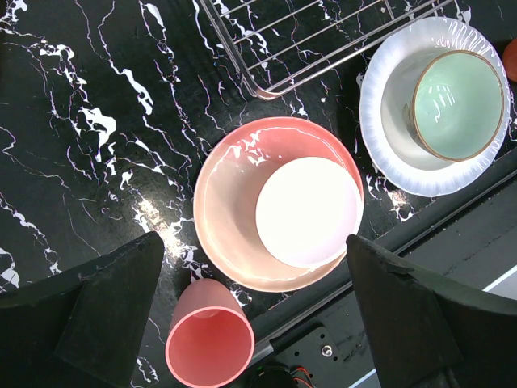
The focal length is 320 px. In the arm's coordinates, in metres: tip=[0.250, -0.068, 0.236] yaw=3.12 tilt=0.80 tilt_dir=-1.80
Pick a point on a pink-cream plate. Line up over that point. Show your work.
Pink-cream plate: at (227, 210)
Spot straight below the gripper: (216, 197)
Offset right in the image ≈ 0.012 m
Offset up in the image ≈ -0.016 m
Image right, in the arm's axes = (cos(yaw), sin(yaw)) = (cos(3.12), sin(3.12)) = (-1.000, 0.022)
Image up, in the arm's axes = (-sin(yaw), cos(yaw)) = (-0.022, -1.000)
Move = offset right × image right + offset up × image up = 0.012 × (-1.000, 0.022) + (-0.016) × (-0.022, -1.000) = (-0.012, 0.016) m
Target = tip + move = (0.250, -0.068) + (-0.012, 0.016) = (0.238, -0.052) m
Distance to move = √((-0.012)² + 0.016²) = 0.02000 m
Lined up already (within 0.02 m)? 0.02000 ≥ 0.02, so no
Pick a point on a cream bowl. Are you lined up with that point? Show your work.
Cream bowl: at (307, 210)
Spot straight below the gripper: (216, 197)
Offset right in the image ≈ 0.092 m
Offset up in the image ≈ -0.010 m
Image right, in the arm's axes = (cos(yaw), sin(yaw)) = (cos(3.12), sin(3.12)) = (-1.000, 0.022)
Image up, in the arm's axes = (-sin(yaw), cos(yaw)) = (-0.022, -1.000)
Move = offset right × image right + offset up × image up = 0.092 × (-1.000, 0.022) + (-0.010) × (-0.022, -1.000) = (-0.092, 0.012) m
Target = tip + move = (0.250, -0.068) + (-0.092, 0.012) = (0.158, -0.056) m
Distance to move = √((-0.092)² + 0.012²) = 0.093 m
Lined up (within 0.02 m)? 0.093 ≥ 0.02, so no
